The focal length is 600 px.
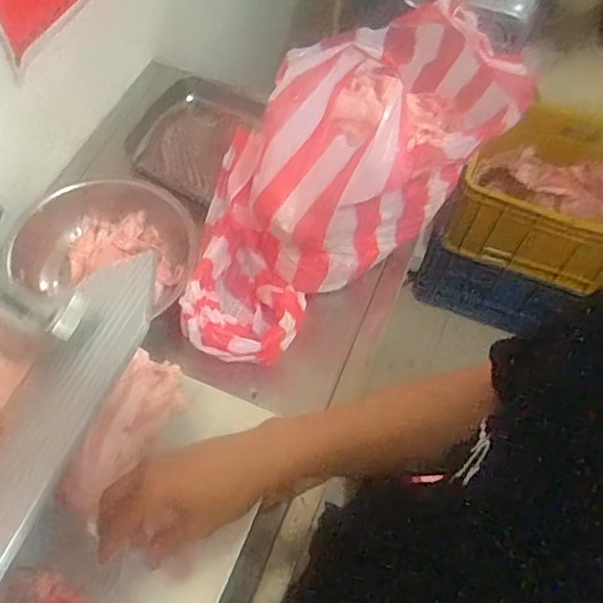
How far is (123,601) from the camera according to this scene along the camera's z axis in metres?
0.55

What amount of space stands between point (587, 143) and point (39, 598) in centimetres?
152.3

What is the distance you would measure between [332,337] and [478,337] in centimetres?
94.9

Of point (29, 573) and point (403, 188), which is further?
point (403, 188)

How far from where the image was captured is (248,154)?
37.06 inches

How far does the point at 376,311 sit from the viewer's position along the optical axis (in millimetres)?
1119

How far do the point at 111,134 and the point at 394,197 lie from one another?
77.8 centimetres

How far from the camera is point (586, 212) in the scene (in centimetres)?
138.7

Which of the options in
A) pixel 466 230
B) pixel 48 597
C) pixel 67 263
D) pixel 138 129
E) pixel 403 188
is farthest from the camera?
pixel 466 230

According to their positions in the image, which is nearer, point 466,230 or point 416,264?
point 466,230

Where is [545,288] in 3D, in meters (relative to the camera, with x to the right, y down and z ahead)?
(0.633, -0.035, 1.612)

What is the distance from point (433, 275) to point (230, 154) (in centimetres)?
91.3

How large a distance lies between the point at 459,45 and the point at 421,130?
4.72 inches

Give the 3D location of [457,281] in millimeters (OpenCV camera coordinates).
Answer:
(430, -56, 1698)

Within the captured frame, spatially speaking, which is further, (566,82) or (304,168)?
(566,82)

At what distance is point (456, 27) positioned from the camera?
76.8 cm

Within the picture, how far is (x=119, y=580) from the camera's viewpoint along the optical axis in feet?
1.83

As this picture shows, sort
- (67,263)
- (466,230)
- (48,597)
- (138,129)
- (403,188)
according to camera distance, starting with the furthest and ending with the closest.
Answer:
(466,230) → (138,129) → (67,263) → (403,188) → (48,597)

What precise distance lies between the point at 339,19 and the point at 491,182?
0.53m

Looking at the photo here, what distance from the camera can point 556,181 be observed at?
1.45 m

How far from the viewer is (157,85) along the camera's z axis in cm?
124.2

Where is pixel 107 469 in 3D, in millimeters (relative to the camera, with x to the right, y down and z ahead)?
(-198, 171, 595)

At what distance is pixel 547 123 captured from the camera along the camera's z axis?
1490mm
